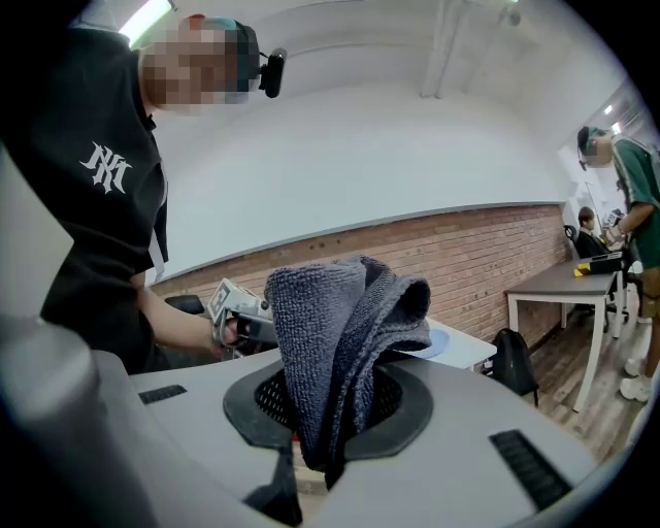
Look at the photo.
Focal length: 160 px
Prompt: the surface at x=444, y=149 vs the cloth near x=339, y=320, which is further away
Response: the surface at x=444, y=149

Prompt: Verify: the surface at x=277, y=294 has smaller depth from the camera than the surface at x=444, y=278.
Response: yes

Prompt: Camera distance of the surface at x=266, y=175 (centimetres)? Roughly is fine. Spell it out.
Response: one hundred nine centimetres

